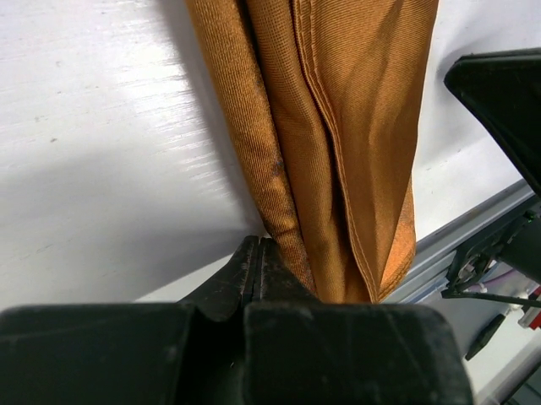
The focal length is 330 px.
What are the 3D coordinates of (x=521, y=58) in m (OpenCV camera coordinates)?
(0.103, -0.061, 0.135)

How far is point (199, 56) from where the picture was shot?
0.097m

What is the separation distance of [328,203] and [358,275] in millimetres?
45

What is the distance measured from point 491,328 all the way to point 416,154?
676 mm

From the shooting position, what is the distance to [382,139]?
145mm

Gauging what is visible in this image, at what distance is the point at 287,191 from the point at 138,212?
5.5cm

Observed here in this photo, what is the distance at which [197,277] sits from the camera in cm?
14.8

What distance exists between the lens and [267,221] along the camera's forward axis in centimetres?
13.2

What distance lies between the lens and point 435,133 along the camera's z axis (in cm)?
19.4

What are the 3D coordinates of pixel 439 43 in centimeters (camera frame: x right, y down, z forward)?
(7.8, -7.7, 15.3)

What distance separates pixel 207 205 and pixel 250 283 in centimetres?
4.8

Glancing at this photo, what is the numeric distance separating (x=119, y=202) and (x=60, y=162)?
0.022 meters

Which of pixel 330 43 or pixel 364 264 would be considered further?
pixel 364 264

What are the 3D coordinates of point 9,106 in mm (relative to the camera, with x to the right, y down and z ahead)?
(-64, -24, 79)

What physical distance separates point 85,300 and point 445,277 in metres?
0.352

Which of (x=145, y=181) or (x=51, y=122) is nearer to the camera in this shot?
(x=51, y=122)

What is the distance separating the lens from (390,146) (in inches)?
5.93

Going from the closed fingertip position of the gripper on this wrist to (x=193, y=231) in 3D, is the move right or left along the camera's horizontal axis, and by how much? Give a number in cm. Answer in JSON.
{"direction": "left", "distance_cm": 2.6}

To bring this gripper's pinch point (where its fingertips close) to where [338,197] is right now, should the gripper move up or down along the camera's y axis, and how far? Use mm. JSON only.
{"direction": "up", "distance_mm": 20}

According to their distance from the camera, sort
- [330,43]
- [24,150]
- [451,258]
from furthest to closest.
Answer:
[451,258] > [330,43] > [24,150]

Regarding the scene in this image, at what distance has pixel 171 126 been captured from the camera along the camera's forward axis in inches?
4.11

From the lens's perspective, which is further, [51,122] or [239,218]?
[239,218]

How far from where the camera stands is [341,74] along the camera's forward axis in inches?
4.56

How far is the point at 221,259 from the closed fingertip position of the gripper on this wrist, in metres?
0.019

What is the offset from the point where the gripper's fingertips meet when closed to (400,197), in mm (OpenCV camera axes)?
(70, -21, 18)

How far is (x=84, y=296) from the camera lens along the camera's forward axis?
0.121 meters

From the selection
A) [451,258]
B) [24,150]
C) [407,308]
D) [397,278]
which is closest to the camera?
[407,308]
